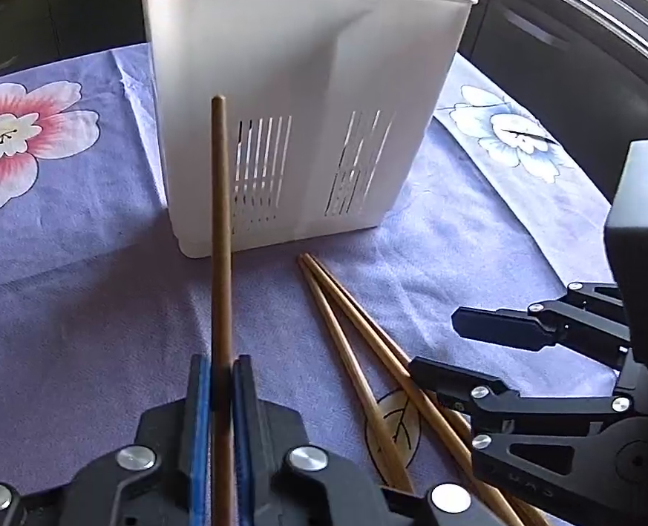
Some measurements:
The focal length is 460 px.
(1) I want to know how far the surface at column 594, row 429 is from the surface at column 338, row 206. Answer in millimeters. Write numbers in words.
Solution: one hundred seventy-seven millimetres
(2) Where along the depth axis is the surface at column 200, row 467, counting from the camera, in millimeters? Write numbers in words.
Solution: seventy-seven millimetres
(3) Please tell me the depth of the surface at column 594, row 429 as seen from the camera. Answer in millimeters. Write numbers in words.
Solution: one hundred forty-five millimetres
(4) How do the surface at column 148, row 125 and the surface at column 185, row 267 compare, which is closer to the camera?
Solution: the surface at column 185, row 267
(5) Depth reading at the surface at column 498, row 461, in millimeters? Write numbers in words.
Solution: one hundred forty-seven millimetres
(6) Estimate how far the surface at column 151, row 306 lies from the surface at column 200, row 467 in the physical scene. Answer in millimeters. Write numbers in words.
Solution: one hundred sixty-seven millimetres
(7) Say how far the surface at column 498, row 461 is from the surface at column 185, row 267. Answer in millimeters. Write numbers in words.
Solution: one hundred eighty-eight millimetres
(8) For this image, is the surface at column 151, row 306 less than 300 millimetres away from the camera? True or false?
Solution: true
